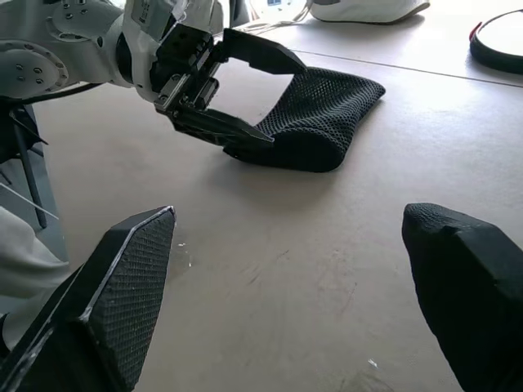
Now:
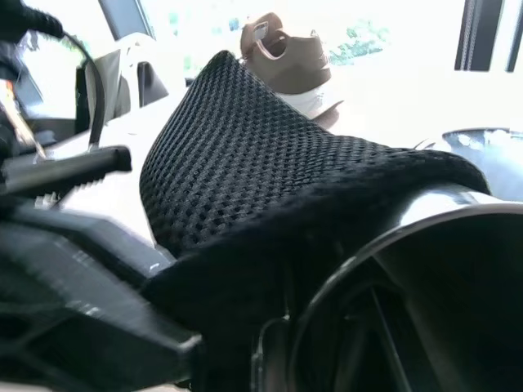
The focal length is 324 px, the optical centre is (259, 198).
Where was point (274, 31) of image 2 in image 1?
out of view
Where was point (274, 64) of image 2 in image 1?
out of view
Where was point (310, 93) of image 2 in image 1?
out of view
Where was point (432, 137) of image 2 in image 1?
[499, 14]
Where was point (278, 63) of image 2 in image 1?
out of view
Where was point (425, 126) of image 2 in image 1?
[494, 11]
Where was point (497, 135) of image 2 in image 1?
out of view
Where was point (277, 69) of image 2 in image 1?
out of view
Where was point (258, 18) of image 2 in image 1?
out of view
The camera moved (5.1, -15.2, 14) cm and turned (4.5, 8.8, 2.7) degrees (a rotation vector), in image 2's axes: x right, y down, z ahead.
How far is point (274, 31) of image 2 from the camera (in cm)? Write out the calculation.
Match in image 1: out of view, so can't triangulate
Depth ≈ 43.6 cm
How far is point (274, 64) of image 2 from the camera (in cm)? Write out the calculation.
Match in image 1: out of view, so can't triangulate
Depth ≈ 40.5 cm
